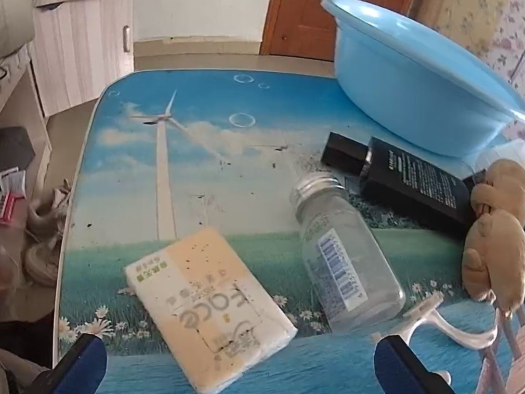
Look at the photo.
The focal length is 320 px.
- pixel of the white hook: (441, 326)
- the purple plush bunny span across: not visible
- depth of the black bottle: 190 mm
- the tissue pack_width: 44 mm
